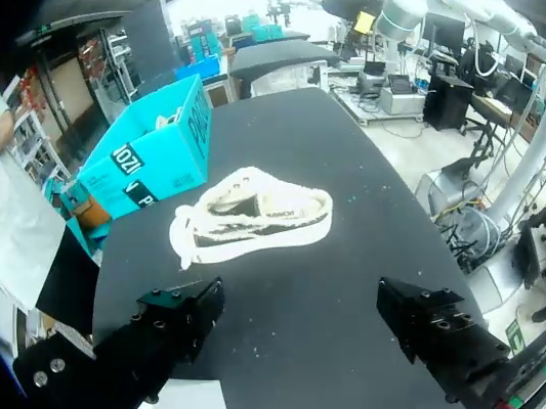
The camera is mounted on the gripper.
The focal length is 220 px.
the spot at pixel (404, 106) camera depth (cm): 162.1
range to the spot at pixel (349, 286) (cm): 26.5
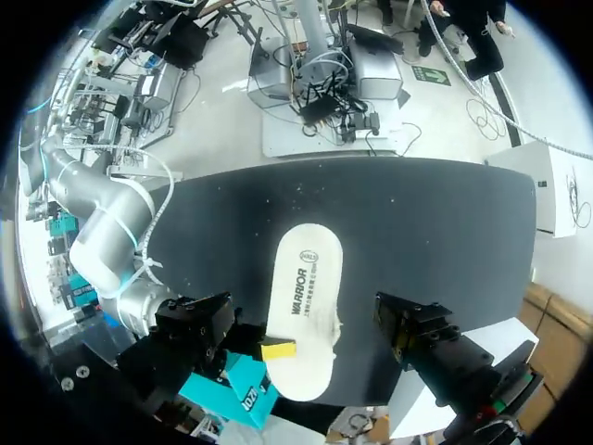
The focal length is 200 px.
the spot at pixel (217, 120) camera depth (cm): 115.9
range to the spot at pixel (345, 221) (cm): 35.2
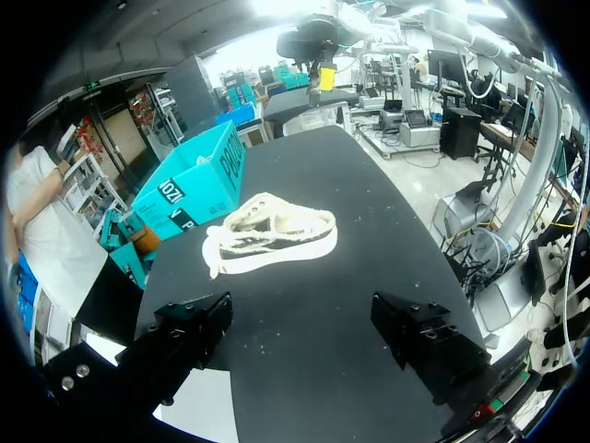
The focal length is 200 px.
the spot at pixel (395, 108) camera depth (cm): 187.1
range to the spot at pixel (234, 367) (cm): 22.9
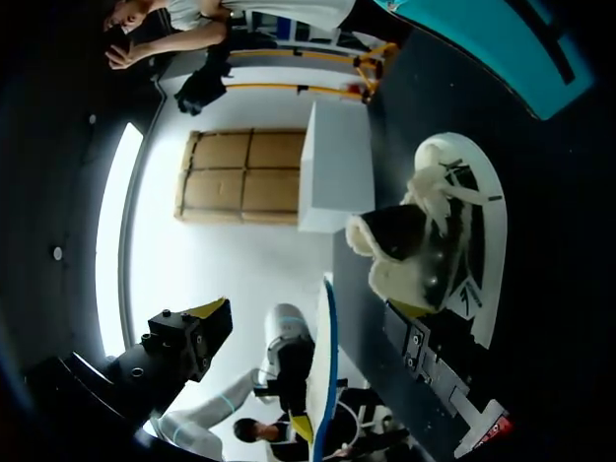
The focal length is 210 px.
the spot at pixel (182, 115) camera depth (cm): 169.2
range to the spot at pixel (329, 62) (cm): 157.6
